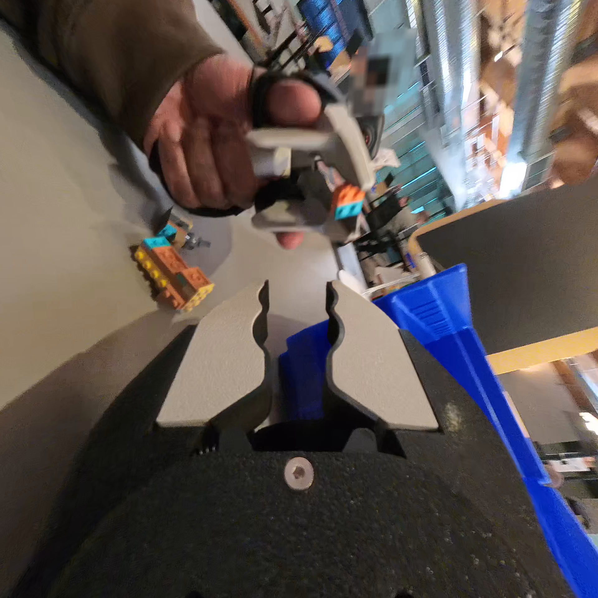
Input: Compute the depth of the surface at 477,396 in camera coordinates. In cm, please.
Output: 36.4 cm.
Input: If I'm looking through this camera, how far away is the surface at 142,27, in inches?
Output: 6.2 in.
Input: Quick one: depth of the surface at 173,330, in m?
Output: 0.175 m.
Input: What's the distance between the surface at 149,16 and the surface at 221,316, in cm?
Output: 20.2 cm.
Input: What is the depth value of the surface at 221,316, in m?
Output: 0.098 m.
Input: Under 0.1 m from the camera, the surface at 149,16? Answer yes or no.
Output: No.
